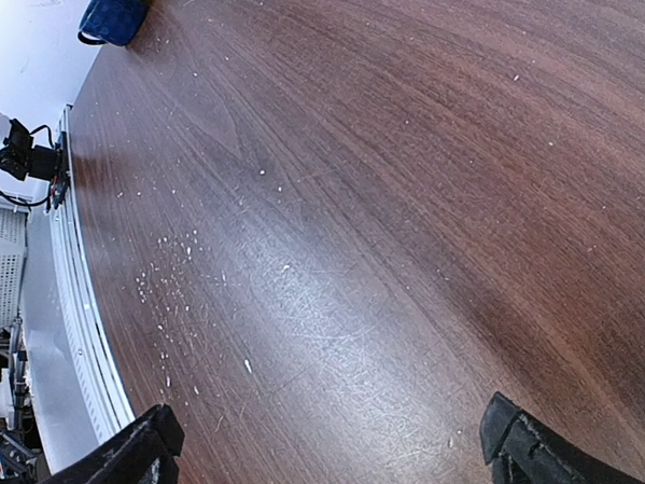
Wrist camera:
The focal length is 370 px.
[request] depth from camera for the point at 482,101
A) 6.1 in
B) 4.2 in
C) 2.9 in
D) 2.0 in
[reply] A)
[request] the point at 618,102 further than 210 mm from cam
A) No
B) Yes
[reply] A)
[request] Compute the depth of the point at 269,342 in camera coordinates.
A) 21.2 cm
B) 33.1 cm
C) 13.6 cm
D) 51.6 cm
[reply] A)
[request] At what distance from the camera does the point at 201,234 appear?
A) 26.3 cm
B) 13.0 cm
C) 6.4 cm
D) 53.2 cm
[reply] A)
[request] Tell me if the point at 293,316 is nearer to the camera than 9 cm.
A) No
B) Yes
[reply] A)
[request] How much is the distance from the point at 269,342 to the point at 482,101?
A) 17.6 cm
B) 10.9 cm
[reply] A)
